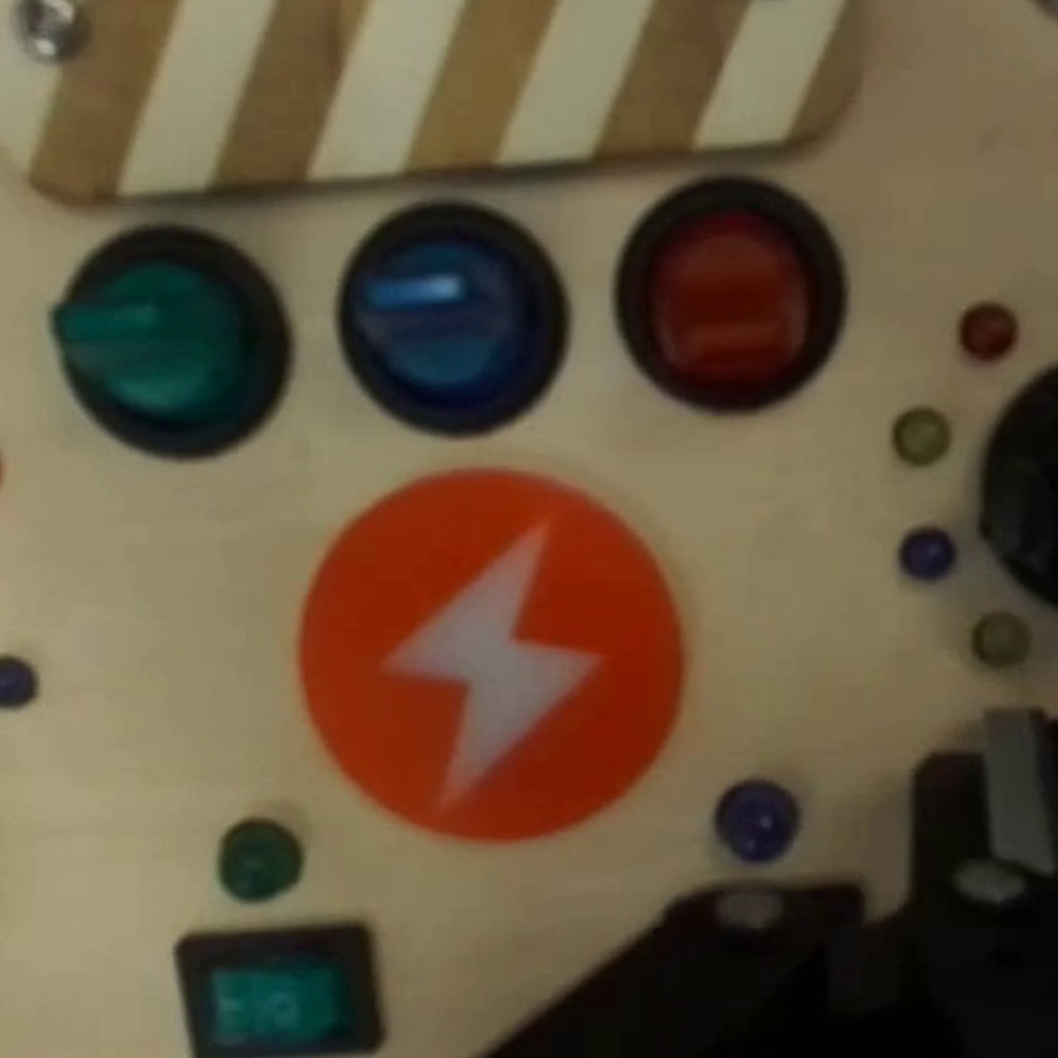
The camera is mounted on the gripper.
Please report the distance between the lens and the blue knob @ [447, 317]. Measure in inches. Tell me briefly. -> From the lens, the blue knob @ [447, 317] is about 6.1in away.
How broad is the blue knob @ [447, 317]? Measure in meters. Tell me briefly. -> The breadth of the blue knob @ [447, 317] is about 0.022m.
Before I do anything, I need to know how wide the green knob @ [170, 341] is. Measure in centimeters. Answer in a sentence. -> To fit around the green knob @ [170, 341], the fingers should spread 2.3cm.
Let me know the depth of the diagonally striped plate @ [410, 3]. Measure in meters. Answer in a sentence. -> Seen from the camera, the diagonally striped plate @ [410, 3] lies at a depth of 0.149m.
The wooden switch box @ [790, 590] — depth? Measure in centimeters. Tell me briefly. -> The wooden switch box @ [790, 590] sits 16.3cm from the camera.
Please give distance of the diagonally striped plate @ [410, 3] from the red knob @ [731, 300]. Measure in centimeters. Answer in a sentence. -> The actual distance between the diagonally striped plate @ [410, 3] and the red knob @ [731, 300] is close to 4.1cm.
